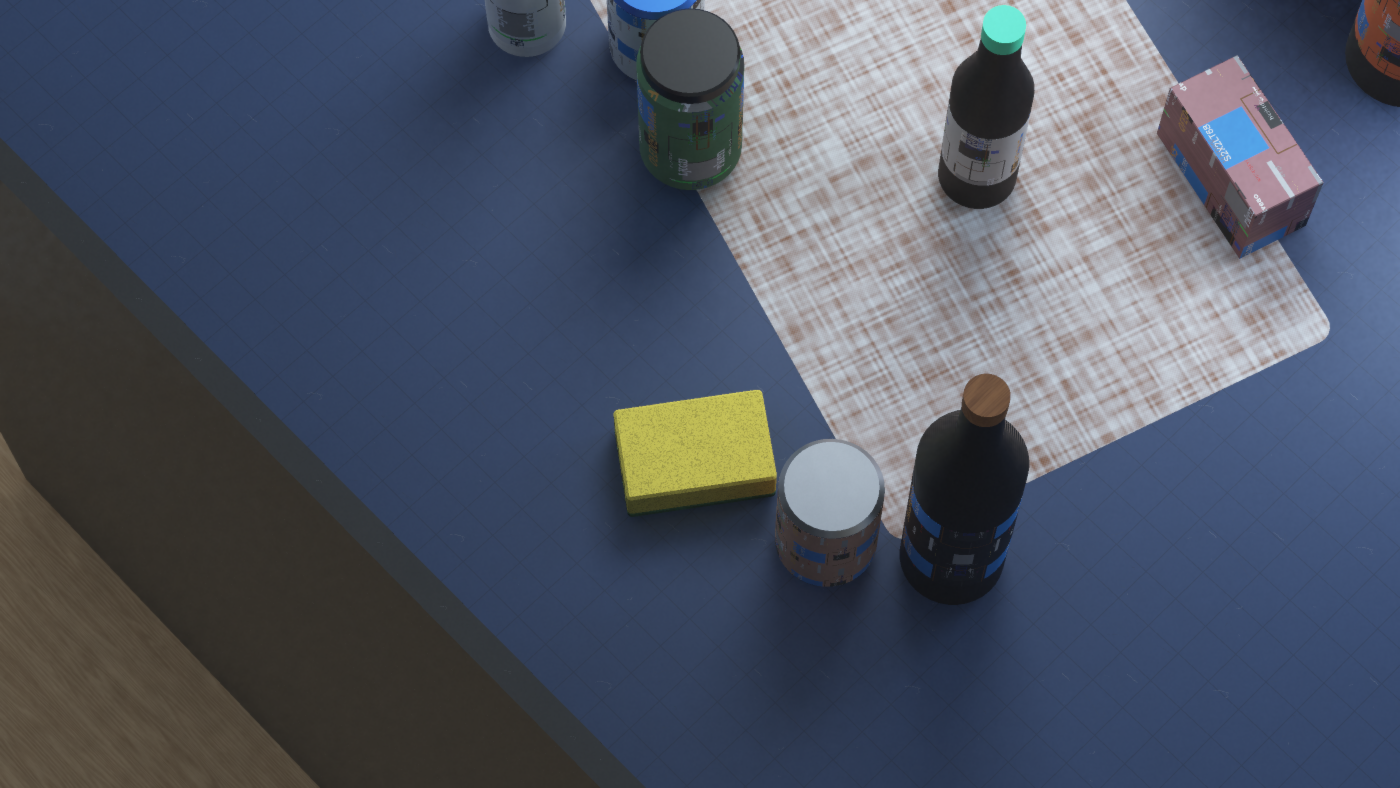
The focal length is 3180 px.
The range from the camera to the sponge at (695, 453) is 2.28 m.
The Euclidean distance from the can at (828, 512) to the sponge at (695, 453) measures 0.14 m.
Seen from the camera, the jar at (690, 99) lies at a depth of 2.27 m.
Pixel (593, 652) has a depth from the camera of 2.26 m.
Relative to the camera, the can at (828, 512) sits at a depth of 2.19 m.
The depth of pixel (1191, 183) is 2.40 m.
